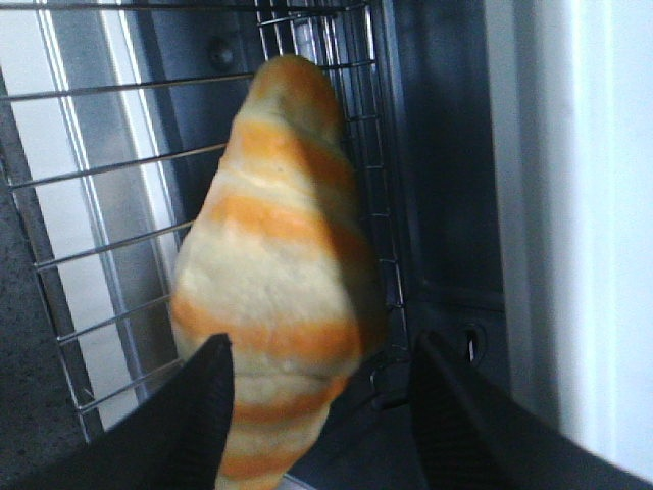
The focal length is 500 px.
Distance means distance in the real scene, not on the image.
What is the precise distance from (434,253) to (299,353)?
198 millimetres

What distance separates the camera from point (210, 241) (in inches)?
6.26

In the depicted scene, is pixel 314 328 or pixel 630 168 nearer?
pixel 630 168

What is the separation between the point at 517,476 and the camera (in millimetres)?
65

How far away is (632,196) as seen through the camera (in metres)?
0.105

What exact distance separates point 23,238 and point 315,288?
0.127m

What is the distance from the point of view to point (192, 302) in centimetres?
15.6

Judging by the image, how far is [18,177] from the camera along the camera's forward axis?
0.197m

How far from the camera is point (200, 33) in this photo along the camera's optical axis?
0.229 meters

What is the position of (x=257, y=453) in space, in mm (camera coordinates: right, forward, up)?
(-26, 179, -78)

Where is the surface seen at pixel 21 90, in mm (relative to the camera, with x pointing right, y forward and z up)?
(-106, 173, 49)

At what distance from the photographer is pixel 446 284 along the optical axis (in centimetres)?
34.5

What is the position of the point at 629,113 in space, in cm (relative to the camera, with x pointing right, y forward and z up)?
(5.9, 10.0, 2.4)

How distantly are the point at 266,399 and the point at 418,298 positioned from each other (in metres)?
0.195

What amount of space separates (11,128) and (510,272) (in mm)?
174

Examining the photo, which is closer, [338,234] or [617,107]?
[617,107]

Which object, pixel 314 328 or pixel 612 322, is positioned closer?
pixel 612 322

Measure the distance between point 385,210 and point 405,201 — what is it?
1.9 cm

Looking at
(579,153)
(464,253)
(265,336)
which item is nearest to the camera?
(579,153)

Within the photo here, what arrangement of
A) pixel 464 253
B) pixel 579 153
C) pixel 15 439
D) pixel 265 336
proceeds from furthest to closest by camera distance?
pixel 464 253 > pixel 15 439 > pixel 265 336 > pixel 579 153

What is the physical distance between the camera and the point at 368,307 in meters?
0.181

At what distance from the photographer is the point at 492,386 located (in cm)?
8.9

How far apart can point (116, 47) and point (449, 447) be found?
183mm
